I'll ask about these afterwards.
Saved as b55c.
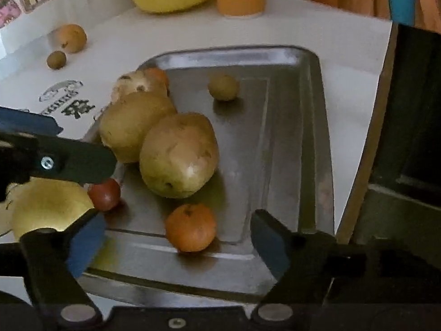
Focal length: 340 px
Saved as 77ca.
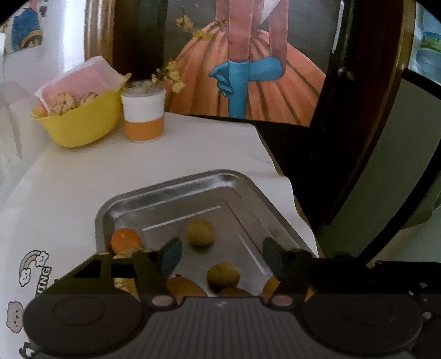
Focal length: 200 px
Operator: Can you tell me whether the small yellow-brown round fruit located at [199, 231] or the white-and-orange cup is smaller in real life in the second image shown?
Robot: The small yellow-brown round fruit
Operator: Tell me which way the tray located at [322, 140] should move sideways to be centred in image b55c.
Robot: Left
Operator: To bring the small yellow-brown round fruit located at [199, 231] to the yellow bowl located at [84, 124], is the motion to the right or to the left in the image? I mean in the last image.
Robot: Left
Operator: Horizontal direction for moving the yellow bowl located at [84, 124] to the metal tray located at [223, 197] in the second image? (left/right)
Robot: Right
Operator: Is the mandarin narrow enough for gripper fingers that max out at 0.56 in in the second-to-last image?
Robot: Nope
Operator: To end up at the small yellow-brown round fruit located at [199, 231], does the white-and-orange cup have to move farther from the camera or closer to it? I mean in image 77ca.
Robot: Closer
